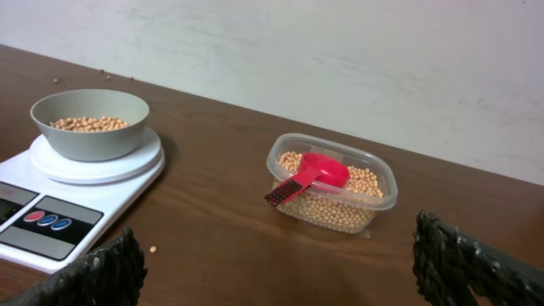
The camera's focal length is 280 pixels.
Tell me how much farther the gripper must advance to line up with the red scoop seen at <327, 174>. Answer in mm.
Roughly 236 mm ahead of the tips.
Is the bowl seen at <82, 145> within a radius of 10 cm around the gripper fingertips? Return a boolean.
false
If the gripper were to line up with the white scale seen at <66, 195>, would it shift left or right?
Left.
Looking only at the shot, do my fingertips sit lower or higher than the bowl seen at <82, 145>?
In the shot, the fingertips appear lower than the bowl seen at <82, 145>.
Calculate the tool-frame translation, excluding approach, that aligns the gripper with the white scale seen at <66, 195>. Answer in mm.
It's 212 mm to the left and 89 mm down.
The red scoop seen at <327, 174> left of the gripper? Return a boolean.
false
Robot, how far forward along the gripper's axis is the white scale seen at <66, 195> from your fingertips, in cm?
16.6 cm.
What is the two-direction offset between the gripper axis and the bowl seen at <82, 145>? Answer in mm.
The sideways and vertical offset from the gripper's axis to the bowl seen at <82, 145> is 198 mm to the left and 43 mm down.
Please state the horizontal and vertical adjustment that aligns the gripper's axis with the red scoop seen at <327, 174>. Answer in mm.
In the gripper's own frame, pointing the fingers straight at the red scoop seen at <327, 174> calls for a shift of 72 mm to the right and 101 mm down.
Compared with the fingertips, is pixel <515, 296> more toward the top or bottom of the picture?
Pixel <515, 296> is nearer the bottom of the picture than the fingertips.
